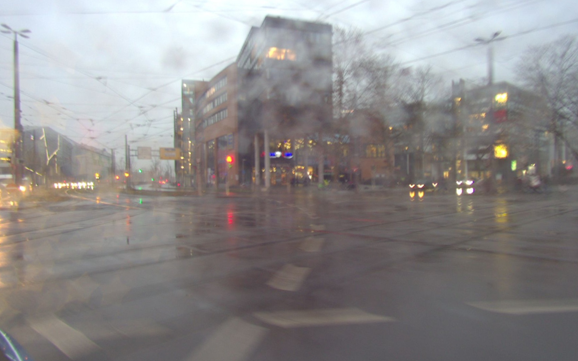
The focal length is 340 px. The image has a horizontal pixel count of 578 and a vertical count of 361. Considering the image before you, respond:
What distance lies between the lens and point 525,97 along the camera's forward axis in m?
39.0

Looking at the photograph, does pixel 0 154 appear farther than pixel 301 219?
Yes

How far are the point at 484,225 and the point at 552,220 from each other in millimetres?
2754

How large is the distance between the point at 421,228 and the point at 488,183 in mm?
29365

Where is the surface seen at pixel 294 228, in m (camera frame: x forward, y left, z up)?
(9.89, -0.16, -1.36)

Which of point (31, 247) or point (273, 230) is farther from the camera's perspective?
point (273, 230)

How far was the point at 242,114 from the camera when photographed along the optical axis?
220ft

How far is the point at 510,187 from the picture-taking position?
3068cm

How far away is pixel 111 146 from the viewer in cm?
4527

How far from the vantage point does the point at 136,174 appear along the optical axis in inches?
2310

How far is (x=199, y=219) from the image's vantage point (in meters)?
12.6

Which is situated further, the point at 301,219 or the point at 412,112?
the point at 412,112

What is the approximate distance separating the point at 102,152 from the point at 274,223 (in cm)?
4192

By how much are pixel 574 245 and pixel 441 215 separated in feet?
18.7

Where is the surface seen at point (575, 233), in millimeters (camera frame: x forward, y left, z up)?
(8551, -7083, -1267)

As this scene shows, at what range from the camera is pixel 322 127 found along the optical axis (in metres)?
47.4

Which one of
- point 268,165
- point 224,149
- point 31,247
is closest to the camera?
point 31,247

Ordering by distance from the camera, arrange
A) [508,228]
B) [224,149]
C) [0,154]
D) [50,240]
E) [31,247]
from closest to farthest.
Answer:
[31,247] → [50,240] → [508,228] → [0,154] → [224,149]

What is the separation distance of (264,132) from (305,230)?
4780 centimetres

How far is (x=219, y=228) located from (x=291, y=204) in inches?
368

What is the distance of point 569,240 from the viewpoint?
737 cm

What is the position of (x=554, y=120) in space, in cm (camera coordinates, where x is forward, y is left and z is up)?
(4573, -3520, 775)

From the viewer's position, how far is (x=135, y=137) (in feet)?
192
